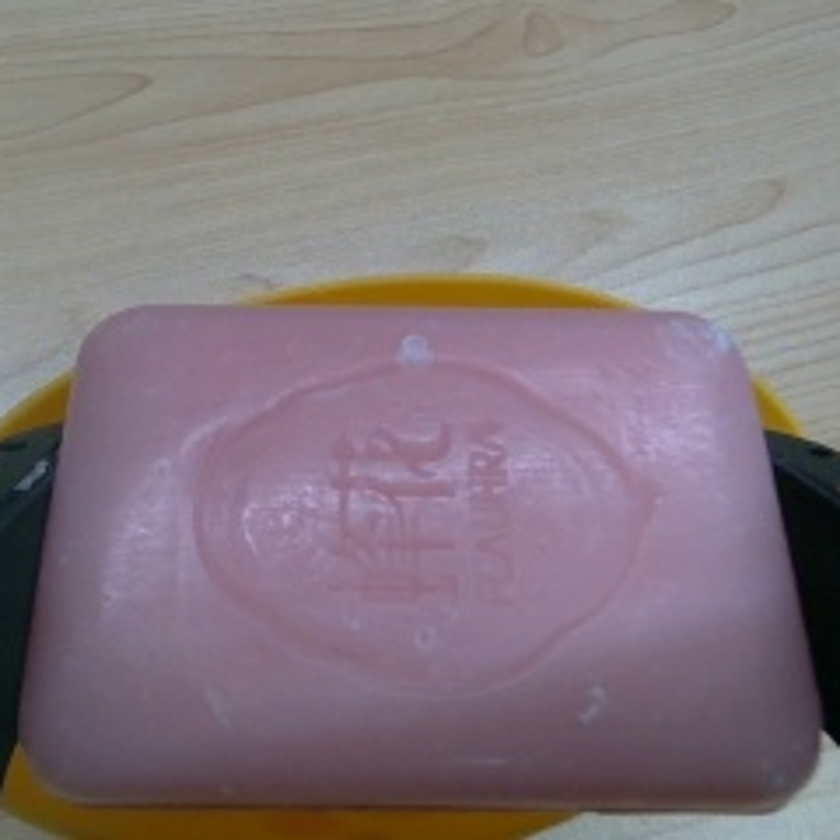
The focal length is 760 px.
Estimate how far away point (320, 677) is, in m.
0.07
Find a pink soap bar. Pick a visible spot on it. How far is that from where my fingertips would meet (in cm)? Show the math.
Where the fingertips would meet: at (390, 470), depth ≈ 11.4 cm
Pink soap bar: at (414, 589), depth ≈ 7.2 cm
Ahead = object depth - fingertip depth = 7.2 - 11.4 = -4.2 cm
Right of the fingertips ≈ -0.1 cm
Down from the fingertips ≈ 0.9 cm
Total distance = √(ahead² + right² + down²) = √((-4.2)² + (-0.1)² + 0.9²) = 4.3 cm
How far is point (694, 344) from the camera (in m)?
0.08
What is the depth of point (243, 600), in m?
0.07
